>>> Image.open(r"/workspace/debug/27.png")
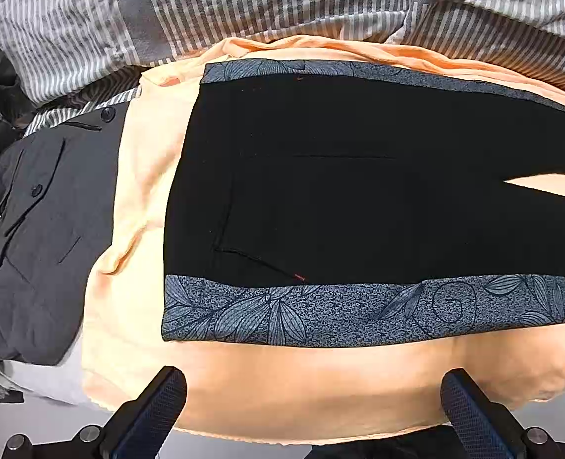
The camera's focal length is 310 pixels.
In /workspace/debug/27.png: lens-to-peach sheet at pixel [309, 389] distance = 22.4 cm
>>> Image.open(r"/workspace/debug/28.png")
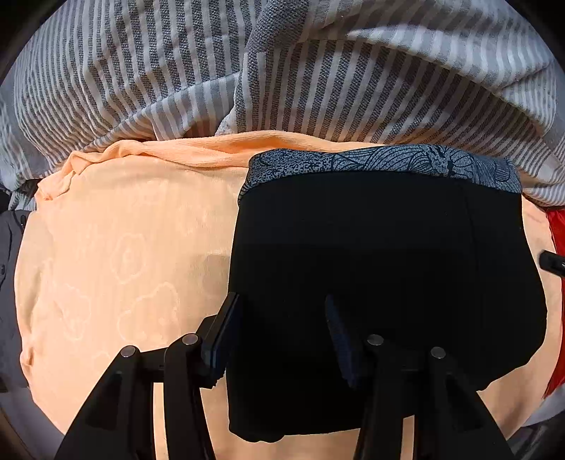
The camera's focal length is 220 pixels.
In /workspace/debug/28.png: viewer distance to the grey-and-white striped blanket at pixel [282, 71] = 12.8 cm
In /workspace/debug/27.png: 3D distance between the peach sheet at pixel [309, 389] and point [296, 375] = 1.6 cm
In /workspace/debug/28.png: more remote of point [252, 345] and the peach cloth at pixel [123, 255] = The peach cloth at pixel [123, 255]
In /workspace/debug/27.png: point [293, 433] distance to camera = 22.0 cm
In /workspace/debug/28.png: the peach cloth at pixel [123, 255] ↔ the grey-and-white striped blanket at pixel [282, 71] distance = 19.1 cm
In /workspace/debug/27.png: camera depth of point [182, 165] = 29.9 cm
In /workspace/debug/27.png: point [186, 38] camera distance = 34.5 cm
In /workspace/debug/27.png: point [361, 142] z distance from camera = 30.1 cm
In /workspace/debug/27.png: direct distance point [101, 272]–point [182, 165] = 13.5 cm
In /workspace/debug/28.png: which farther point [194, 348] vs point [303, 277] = Point [303, 277]
